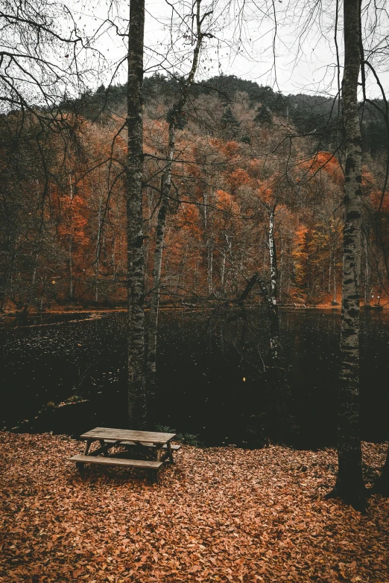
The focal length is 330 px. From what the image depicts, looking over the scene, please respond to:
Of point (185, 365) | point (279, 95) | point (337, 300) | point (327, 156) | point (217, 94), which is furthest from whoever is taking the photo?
point (337, 300)

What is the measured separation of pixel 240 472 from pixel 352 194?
5.66 m

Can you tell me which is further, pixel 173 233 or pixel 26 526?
pixel 173 233

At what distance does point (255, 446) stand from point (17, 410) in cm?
759

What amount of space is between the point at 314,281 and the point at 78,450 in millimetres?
42495

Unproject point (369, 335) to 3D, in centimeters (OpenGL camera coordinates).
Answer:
(1230, -310, -2331)

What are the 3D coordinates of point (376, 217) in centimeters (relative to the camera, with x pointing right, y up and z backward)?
(234, 95, -426)

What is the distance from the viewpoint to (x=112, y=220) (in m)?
37.2

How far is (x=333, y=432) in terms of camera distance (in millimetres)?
9734

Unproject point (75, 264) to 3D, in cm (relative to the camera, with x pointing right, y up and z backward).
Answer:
(-1328, 300, -3700)

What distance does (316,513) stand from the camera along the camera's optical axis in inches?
177

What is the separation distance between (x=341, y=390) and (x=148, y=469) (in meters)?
3.37

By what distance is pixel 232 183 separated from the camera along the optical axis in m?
27.2

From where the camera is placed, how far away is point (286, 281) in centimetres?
4262

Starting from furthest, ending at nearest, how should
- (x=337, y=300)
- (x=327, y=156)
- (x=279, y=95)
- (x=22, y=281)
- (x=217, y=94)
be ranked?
(x=337, y=300)
(x=22, y=281)
(x=217, y=94)
(x=327, y=156)
(x=279, y=95)

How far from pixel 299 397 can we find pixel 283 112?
399 inches

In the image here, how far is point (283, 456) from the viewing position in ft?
26.5

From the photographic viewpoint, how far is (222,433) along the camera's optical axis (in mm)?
9633

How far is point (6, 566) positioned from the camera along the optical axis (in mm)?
3135

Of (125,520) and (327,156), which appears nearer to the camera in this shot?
(125,520)

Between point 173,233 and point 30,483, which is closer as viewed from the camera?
point 30,483

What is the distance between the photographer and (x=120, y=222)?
121 ft

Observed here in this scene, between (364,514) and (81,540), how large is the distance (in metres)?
3.54
